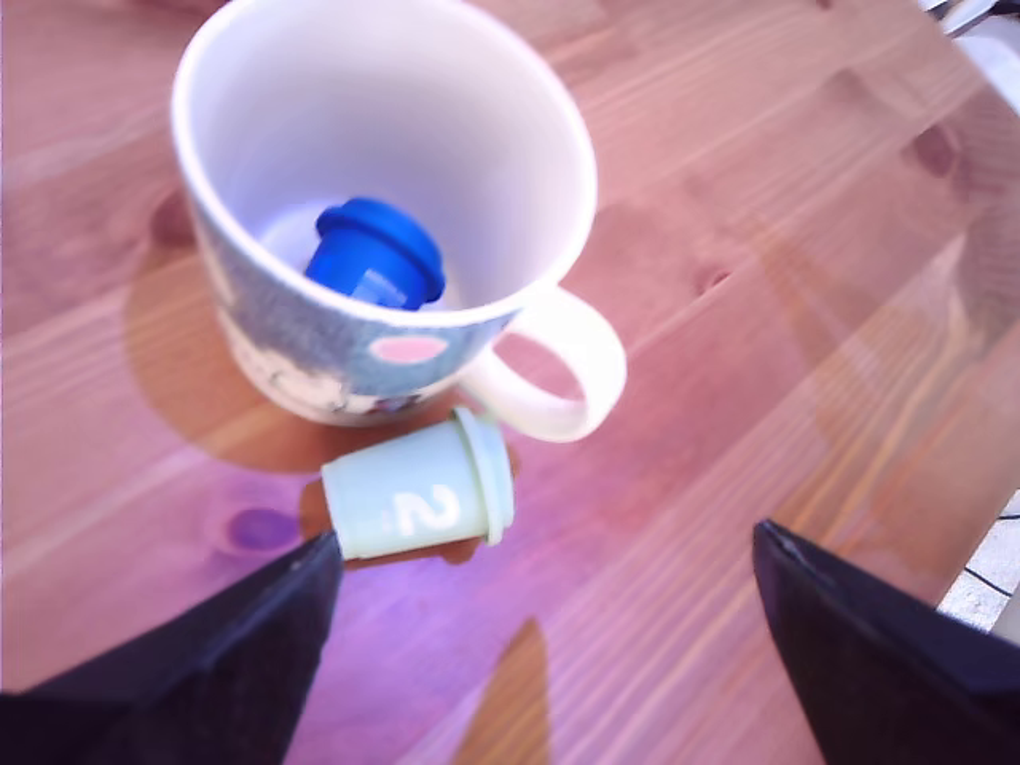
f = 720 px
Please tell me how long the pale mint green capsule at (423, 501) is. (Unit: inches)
~1.7 in.
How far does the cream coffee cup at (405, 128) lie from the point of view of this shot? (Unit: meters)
~0.186 m.
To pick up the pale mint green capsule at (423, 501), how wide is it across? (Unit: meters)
~0.028 m.
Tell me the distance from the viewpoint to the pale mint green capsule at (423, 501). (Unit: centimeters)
~17.2 cm.
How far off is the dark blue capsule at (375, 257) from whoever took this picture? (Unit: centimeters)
~17.5 cm.
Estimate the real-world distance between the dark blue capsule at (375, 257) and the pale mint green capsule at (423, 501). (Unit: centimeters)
~6.0 cm.
